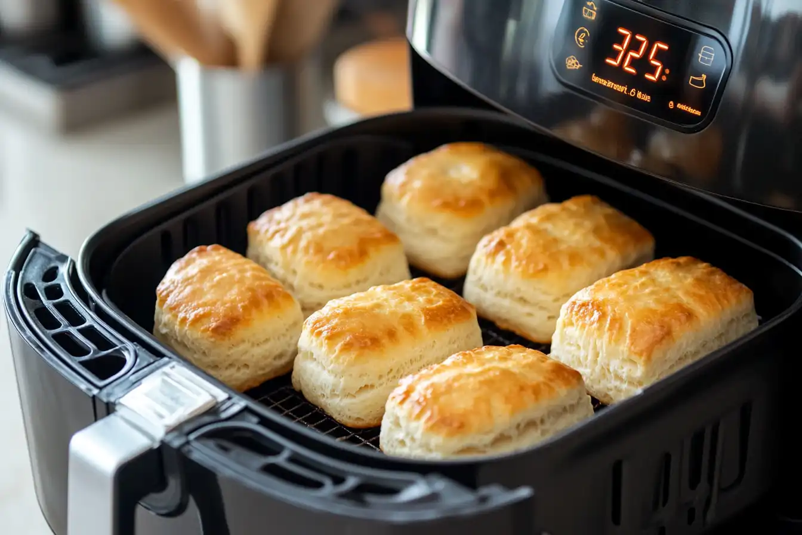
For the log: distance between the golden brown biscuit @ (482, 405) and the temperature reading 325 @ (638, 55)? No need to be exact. 17 centimeters.
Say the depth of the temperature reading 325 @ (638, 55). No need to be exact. 69 centimeters.
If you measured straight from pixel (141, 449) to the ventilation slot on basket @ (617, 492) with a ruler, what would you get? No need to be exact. 19 centimeters.
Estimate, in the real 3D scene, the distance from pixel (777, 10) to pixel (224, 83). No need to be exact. 44 centimeters.
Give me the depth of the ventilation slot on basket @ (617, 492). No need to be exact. 62 centimeters.
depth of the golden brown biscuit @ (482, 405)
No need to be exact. 64 centimeters.
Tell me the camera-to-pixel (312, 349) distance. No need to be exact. 71 centimeters.
